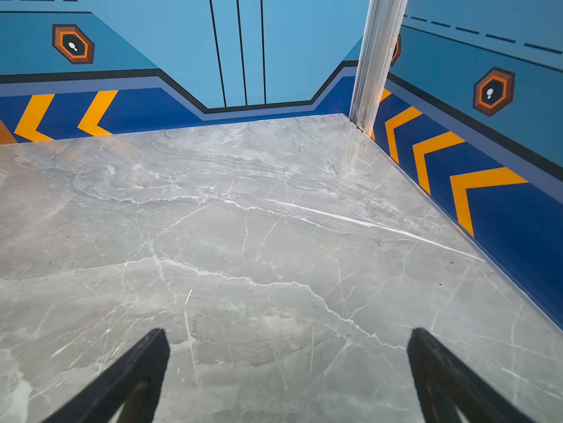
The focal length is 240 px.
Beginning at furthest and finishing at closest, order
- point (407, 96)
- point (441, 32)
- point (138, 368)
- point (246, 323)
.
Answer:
point (407, 96) → point (441, 32) → point (246, 323) → point (138, 368)

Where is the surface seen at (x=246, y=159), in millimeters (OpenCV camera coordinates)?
(-49, -71, 343)

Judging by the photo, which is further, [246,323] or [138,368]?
[246,323]

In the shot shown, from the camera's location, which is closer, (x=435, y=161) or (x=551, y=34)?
(x=551, y=34)

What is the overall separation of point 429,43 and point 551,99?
17.5 cm

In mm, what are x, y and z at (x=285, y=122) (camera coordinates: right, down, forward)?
(9, -152, 426)

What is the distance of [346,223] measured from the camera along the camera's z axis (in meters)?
0.259

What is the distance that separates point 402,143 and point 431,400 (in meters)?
0.398

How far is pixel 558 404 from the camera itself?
15.2 centimetres

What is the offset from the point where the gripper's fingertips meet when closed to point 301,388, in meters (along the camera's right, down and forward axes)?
(0.010, 0.062, 0.064)

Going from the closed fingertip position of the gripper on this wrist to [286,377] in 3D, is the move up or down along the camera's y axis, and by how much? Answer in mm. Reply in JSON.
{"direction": "down", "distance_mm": 57}

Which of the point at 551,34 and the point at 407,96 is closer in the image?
the point at 551,34

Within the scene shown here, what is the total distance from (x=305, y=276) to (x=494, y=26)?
1.061 feet

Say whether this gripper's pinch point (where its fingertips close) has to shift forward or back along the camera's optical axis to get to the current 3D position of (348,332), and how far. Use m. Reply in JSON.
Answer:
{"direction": "forward", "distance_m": 0.087}

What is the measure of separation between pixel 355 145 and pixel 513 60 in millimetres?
193

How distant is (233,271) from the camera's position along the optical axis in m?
0.218

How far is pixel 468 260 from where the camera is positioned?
226mm

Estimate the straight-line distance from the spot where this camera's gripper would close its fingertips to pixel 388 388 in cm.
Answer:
11.3

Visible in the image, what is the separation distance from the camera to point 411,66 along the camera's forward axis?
0.359 metres

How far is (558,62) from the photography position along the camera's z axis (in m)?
0.200

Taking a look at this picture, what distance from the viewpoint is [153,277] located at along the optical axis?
215mm

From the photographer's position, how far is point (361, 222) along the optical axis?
10.25 inches

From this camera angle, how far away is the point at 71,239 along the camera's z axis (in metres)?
0.242

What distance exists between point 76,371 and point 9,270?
125mm

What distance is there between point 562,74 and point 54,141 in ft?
2.024

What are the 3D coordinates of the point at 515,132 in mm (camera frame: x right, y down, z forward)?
(250, -79, 240)

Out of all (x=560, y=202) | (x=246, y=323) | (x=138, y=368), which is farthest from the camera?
(x=560, y=202)
